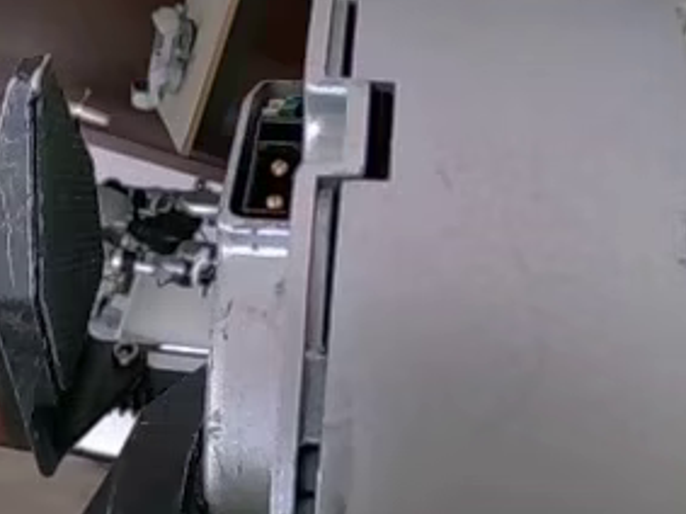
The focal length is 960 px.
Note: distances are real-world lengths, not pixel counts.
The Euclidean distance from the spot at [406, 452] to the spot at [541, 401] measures 0.4 inches.
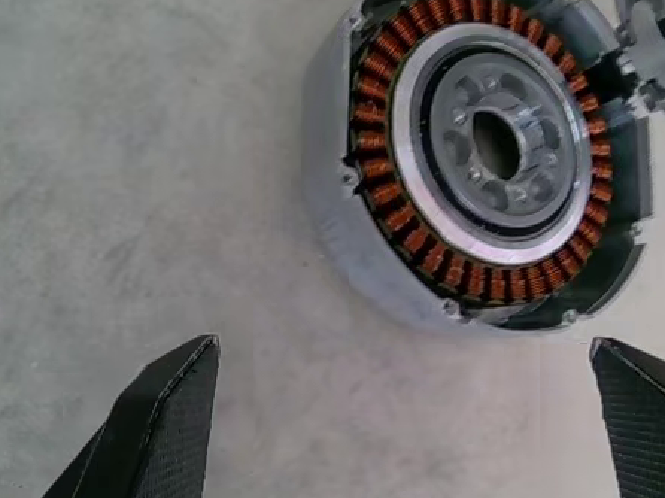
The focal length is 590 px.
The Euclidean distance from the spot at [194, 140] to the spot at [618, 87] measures 4.4 inches.
